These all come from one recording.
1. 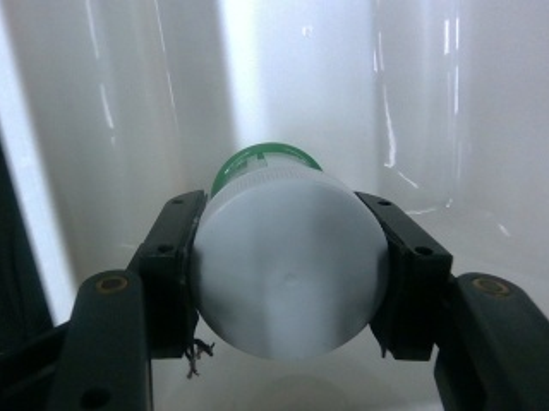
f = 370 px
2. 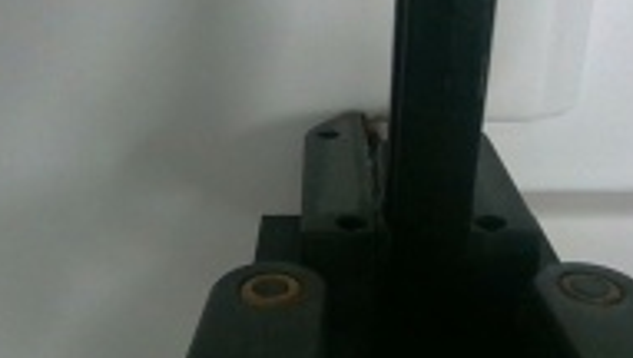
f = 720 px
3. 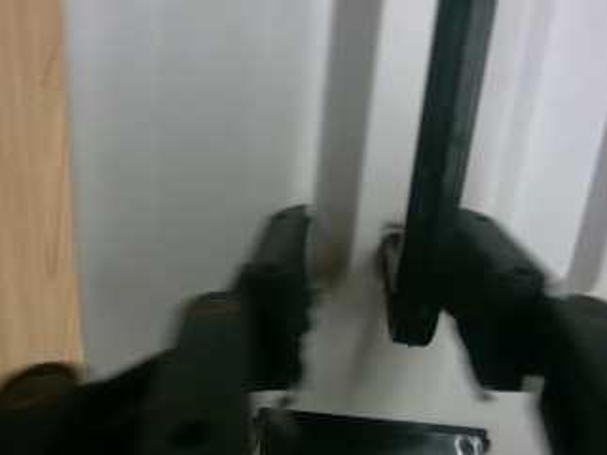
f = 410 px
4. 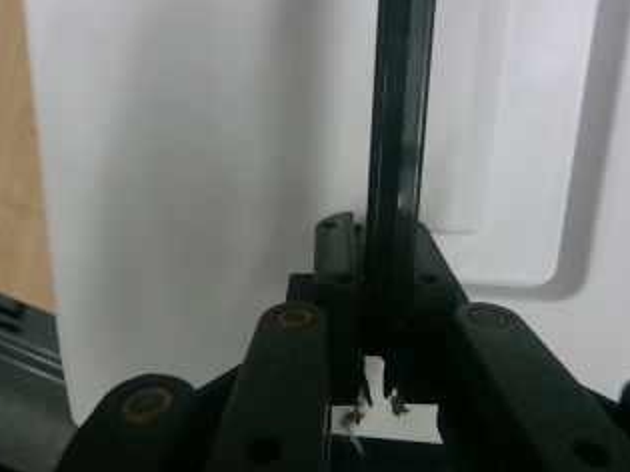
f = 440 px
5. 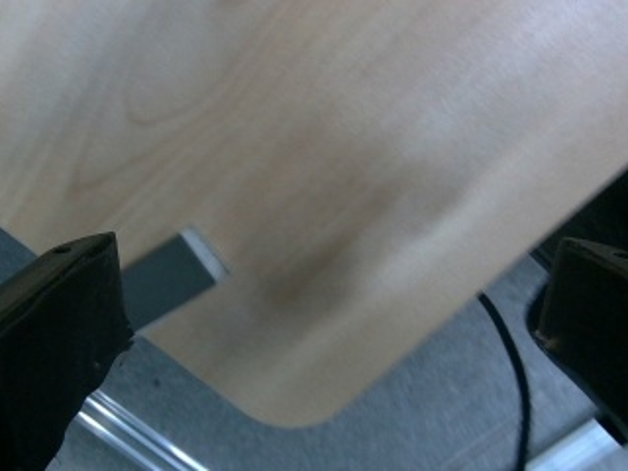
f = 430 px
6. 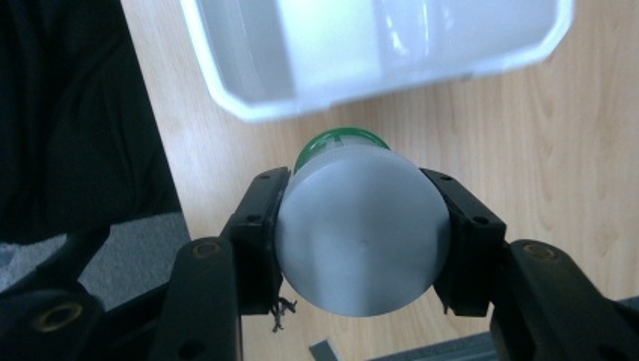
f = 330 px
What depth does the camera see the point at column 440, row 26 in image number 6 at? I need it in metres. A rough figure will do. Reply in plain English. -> That's 0.27 metres.
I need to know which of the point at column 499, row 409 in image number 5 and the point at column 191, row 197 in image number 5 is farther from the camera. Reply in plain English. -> The point at column 499, row 409 in image number 5 is deeper.
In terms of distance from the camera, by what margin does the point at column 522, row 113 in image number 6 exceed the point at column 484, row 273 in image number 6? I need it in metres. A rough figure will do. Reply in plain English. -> Looks like 0.23 metres.
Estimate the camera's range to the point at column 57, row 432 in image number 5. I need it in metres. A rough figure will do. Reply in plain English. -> 0.07 metres, roughly.
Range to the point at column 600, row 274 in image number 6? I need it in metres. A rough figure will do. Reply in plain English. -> It's 0.36 metres away.
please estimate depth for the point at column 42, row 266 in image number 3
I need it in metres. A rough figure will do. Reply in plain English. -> Close to 0.28 metres.
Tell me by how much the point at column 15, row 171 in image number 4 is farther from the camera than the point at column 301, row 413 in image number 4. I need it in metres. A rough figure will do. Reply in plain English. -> 0.29 metres.
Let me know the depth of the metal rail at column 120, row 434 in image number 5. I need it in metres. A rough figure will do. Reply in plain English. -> The camera is 0.86 metres from the metal rail at column 120, row 434 in image number 5.
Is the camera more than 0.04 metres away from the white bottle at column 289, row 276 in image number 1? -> yes
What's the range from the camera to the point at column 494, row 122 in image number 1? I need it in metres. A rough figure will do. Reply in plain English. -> I'd say 0.22 metres.
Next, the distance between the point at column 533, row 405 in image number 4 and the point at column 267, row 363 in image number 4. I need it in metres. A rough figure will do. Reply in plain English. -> ~0.04 metres
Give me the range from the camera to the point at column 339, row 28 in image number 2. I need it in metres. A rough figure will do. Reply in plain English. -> The depth is 0.13 metres.
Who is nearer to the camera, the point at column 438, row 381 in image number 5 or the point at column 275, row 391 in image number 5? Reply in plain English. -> The point at column 275, row 391 in image number 5 is nearer the lens.
